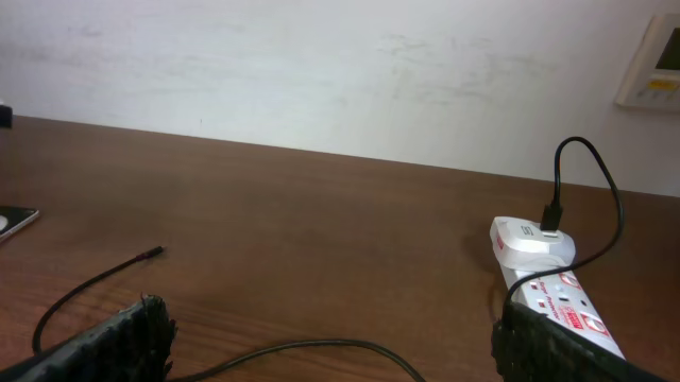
Distance between pixel (215, 350) and pixel (507, 87) please
[A] 54.1 centimeters [B] 97.7 centimeters
[A]
Does the camera see pixel (190, 326) from a shorter distance than pixel (435, 129)?
[A] Yes [B] No
[A]
Please report the distance between the lens and pixel (290, 125).
[A] 63.2 centimeters [B] 30.6 centimeters [C] 14.8 centimeters [D] 130.5 centimeters
[A]
How much distance separates the camera from pixel (628, 149)?
[A] 55.8 centimeters [B] 28.0 centimeters [C] 111.3 centimeters
[A]
Which is the more distant of pixel (215, 350) and pixel (279, 129)?
[A] pixel (215, 350) [B] pixel (279, 129)
[B]
Checking: how far is pixel (507, 87) from my camera right now?
[A] 82.8 centimeters [B] 54.4 centimeters [C] 125.9 centimeters
[B]
Give the 3D distance separating pixel (190, 326) and pixel (290, 125).
[A] 68.3 centimeters [B] 25.1 centimeters [C] 41.4 centimeters
[C]
How long would a straight line from pixel (279, 129) to pixel (435, 129) be?
[A] 58.7 centimeters [B] 27.8 centimeters
[B]
